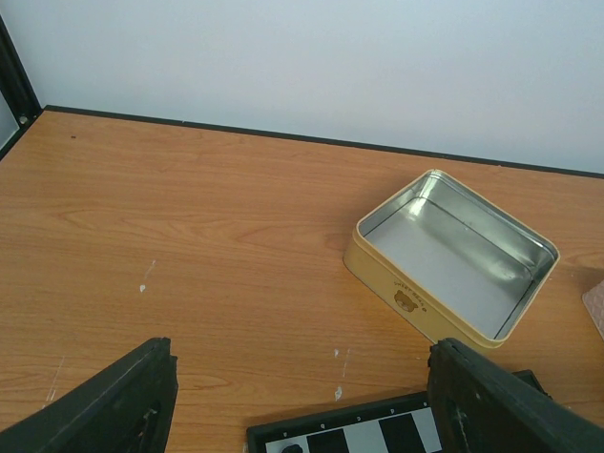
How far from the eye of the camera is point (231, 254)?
424mm

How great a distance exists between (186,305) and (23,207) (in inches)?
9.25

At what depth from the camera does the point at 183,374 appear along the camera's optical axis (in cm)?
33.0

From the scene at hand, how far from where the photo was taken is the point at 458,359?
7.8 cm

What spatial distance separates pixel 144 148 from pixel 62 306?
0.831 ft

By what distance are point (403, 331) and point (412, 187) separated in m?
0.19

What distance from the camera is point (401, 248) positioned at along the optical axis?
0.47 metres

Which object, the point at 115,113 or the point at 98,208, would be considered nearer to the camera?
the point at 98,208

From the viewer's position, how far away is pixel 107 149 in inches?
20.10

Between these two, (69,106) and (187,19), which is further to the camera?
(69,106)

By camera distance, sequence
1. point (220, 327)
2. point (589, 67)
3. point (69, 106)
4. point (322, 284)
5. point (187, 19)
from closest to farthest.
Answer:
point (220, 327) → point (322, 284) → point (187, 19) → point (589, 67) → point (69, 106)

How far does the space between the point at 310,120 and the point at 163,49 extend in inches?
9.34

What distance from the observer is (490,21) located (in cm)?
48.6

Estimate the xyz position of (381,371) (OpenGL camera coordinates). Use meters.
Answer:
(0.076, -0.140, -0.359)

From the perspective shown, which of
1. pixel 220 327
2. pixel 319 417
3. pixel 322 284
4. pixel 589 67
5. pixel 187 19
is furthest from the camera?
pixel 589 67

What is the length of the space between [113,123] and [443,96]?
49.9cm

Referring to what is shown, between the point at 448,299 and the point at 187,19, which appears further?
the point at 187,19

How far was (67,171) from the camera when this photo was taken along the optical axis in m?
0.47

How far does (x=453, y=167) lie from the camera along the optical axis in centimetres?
60.1

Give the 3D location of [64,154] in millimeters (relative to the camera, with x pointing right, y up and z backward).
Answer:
(-317, 95, -491)

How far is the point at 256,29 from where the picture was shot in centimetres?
49.5

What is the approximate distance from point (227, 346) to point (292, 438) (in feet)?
0.33

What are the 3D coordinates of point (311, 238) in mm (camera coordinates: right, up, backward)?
(12, -15, -458)
